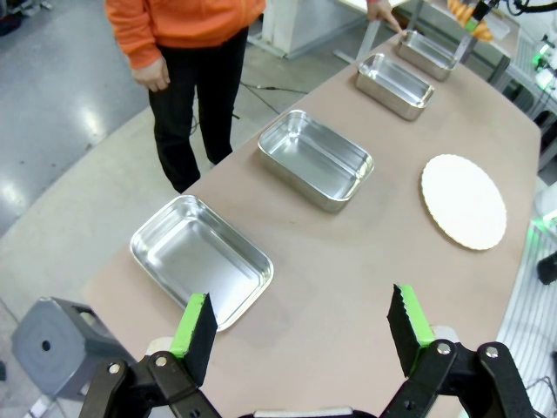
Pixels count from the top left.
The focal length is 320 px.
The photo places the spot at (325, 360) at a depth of 41.6 cm.
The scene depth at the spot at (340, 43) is 232.4 cm.
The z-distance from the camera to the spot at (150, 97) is 93.2 cm.
